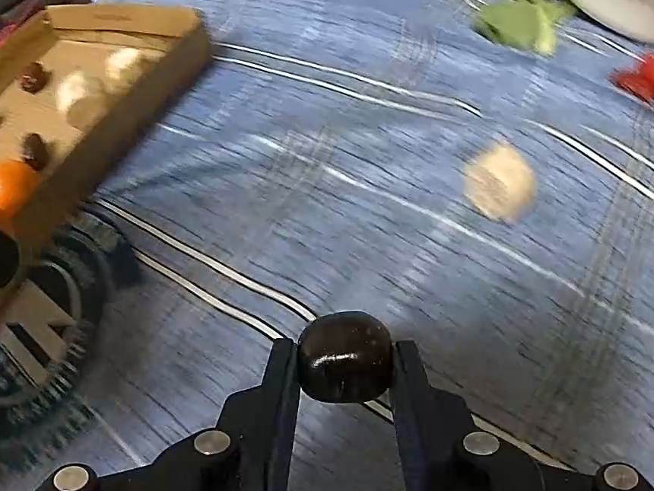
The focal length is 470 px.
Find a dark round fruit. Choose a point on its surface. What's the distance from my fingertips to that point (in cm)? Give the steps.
Where the fingertips would meet: at (342, 360), depth ≈ 12.9 cm
Dark round fruit: at (347, 358), depth ≈ 11.0 cm
Forward = object depth − fingertip depth = 11.0 − 12.9 = -1.9 cm
Right of the fingertips ≈ 0.1 cm
Down from the fingertips ≈ -0.6 cm
Total distance = √(forward² + right² + down²) = √((-1.9)² + 0.1² + (-0.6)²) = 2.0 cm
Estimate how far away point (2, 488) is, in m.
0.143
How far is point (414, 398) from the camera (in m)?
0.094
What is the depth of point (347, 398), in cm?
11.0
